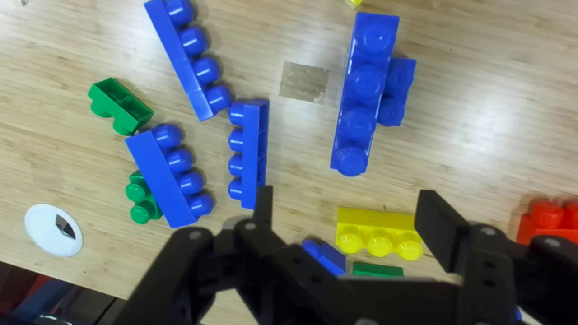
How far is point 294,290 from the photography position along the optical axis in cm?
8.4

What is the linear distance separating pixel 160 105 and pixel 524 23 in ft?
1.275

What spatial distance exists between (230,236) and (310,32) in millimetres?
278

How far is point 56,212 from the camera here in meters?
0.482

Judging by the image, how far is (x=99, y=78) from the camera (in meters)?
0.398

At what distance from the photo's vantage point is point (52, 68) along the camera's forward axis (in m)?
0.402

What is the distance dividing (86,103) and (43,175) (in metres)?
0.138

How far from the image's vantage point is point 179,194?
15.85 inches

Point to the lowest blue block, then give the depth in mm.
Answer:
[397, 92], 291 mm

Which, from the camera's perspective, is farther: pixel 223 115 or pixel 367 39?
pixel 223 115

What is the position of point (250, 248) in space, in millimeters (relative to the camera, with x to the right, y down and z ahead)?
(-12, 27, 107)

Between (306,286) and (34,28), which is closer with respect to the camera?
(306,286)

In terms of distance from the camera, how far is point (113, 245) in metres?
0.490

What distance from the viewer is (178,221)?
16.42 inches

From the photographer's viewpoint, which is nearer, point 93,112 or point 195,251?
point 195,251

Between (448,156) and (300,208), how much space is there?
18.3 centimetres

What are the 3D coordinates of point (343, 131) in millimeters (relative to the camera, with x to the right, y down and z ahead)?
(43, -26, 261)

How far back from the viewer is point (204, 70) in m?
0.346
